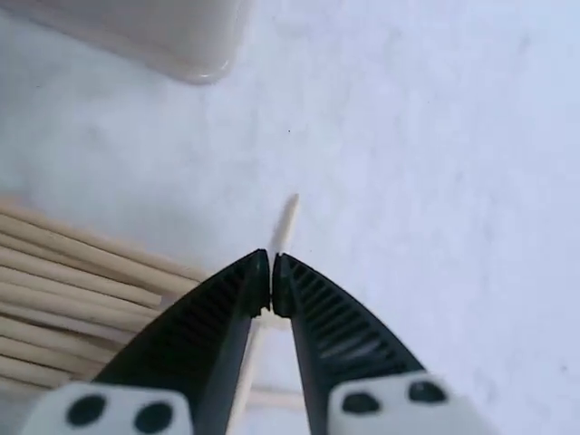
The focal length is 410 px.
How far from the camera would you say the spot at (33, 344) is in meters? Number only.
0.147
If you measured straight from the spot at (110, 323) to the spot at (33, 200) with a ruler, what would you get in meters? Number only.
0.057
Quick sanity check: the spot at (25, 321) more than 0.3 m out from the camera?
Nope.
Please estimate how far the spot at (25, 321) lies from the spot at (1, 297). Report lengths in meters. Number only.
0.012
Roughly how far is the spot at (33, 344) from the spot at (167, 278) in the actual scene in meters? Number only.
0.050
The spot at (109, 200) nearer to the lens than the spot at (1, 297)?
Nope.
